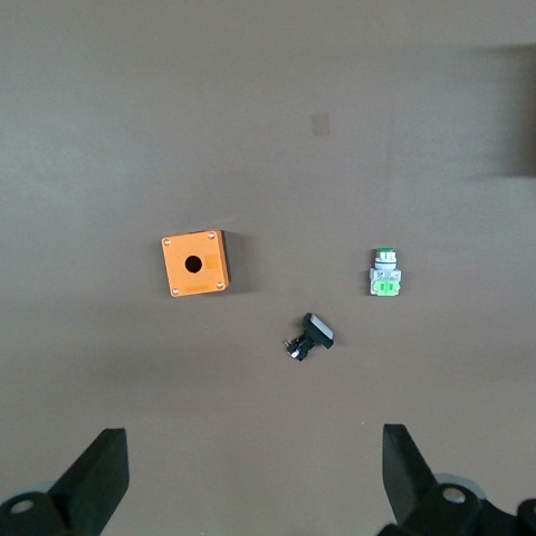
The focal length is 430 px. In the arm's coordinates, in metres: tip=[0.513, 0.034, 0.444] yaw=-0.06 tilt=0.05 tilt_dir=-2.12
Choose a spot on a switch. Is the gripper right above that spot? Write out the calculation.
Switch: at (384, 276)
Spot straight below the gripper: (285, 273)
Gap right in the picture ≈ 0.133 m
Gap up in the picture ≈ -0.003 m
Picture right, in the arm's axes = (cos(yaw), sin(yaw)) = (cos(-0.06), sin(-0.06)) = (0.998, -0.060)
Picture up, in the arm's axes = (-sin(yaw), cos(yaw)) = (0.060, 0.998)
Move = gap right × picture right + gap up × picture up = 0.133 × (0.998, -0.060) + (-0.003) × (0.060, 0.998) = (0.133, -0.011) m
Goal = tip + move = (0.513, 0.034) + (0.133, -0.011) = (0.646, 0.023) m
Length of the move = √(0.133² + (-0.011)²) = 0.133 m
Lined up (within 0.02 m)? 0.133 ≥ 0.02, so no
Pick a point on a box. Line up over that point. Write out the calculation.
Box: at (194, 265)
Spot straight below the gripper: (285, 273)
Gap right in the picture ≈ -0.115 m
Gap up in the picture ≈ 0.020 m
Picture right, in the arm's axes = (cos(yaw), sin(yaw)) = (cos(-0.06), sin(-0.06)) = (0.998, -0.060)
Picture up, in the arm's axes = (-sin(yaw), cos(yaw)) = (0.060, 0.998)
Move = gap right × picture right + gap up × picture up = -0.115 × (0.998, -0.060) + 0.020 × (0.060, 0.998) = (-0.114, 0.027) m
Goal = tip + move = (0.513, 0.034) + (-0.114, 0.027) = (0.399, 0.061) m
Length of the move = √((-0.114)² + 0.027²) = 0.117 m
Lined up already (within 0.02 m)? 0.117 ≥ 0.02, so no
